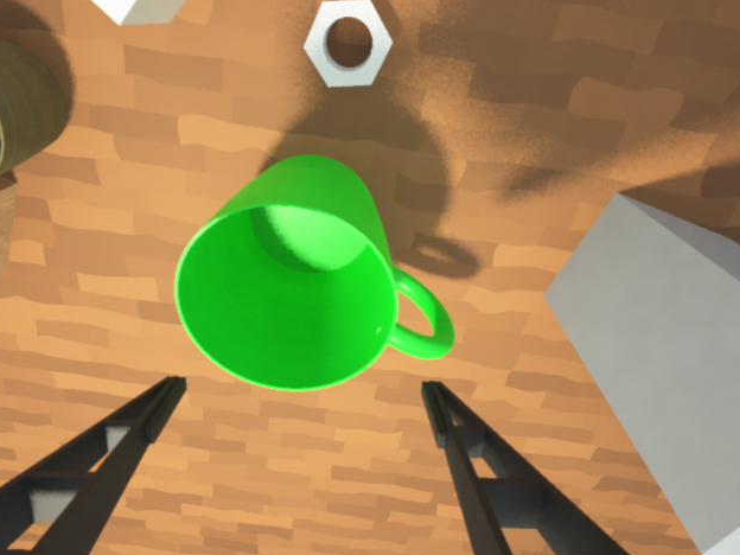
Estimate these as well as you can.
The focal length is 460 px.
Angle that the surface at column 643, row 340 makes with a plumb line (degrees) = 0°
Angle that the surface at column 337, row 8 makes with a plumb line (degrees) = 90°
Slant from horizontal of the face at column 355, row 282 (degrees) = 83°
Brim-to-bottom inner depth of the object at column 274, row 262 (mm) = 84 millimetres
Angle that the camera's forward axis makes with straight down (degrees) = 30°
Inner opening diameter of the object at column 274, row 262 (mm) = 81 millimetres
